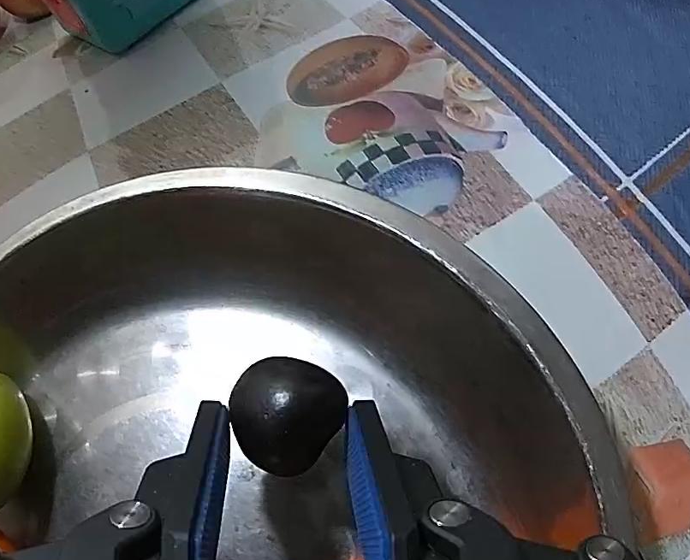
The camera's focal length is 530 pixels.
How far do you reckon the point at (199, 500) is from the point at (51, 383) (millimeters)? It comes to 111 millimeters.
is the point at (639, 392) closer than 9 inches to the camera Yep.
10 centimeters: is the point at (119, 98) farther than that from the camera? Yep.
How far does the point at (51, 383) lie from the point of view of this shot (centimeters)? I'd estimate 16.1 centimeters.
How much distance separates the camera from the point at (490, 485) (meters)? It's roughly 0.129 meters from the lens.
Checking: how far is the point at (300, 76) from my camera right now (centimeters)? It's about 21.1 centimeters away.
